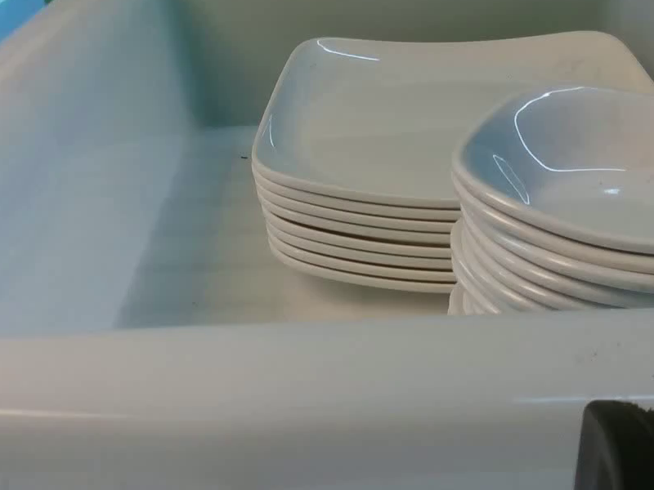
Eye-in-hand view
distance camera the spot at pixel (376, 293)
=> I'd estimate 40.3 centimetres.
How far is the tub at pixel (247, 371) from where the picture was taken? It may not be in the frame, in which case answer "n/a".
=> About 14.8 centimetres.
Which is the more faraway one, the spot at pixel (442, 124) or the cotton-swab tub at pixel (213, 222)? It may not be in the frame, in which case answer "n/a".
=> n/a
